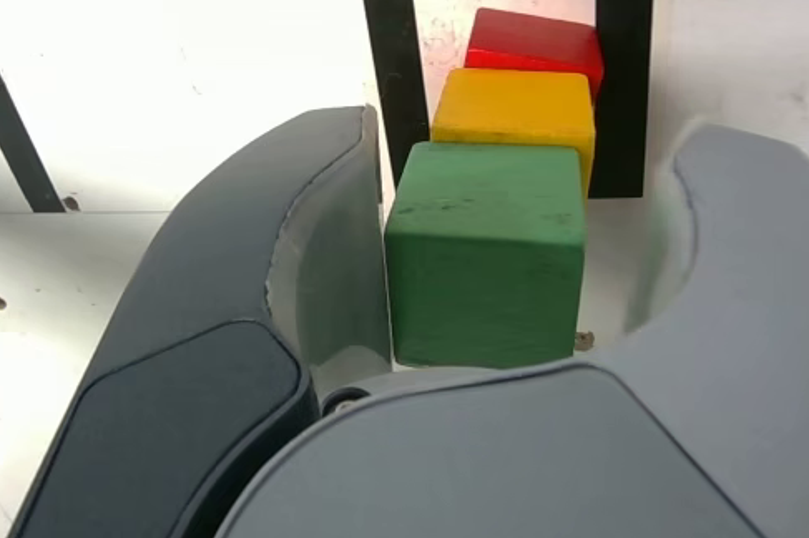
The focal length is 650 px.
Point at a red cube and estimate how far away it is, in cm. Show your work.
Position in the image: (510, 40)
Opposite edges: (473, 33), (602, 65)
Size in the image = sqrt((602 - 473)^2 + (65 - 33)^2) = 133 px
Actual size ≈ 4.0 cm
Depth = focal length * actual size / size in the image = 650 * 4.0 / 133 = 19.5 cm
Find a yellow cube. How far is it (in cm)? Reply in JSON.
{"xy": [487, 107], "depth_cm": 17.0}
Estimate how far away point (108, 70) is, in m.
0.273
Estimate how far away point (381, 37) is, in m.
0.239
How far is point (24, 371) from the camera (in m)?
0.403
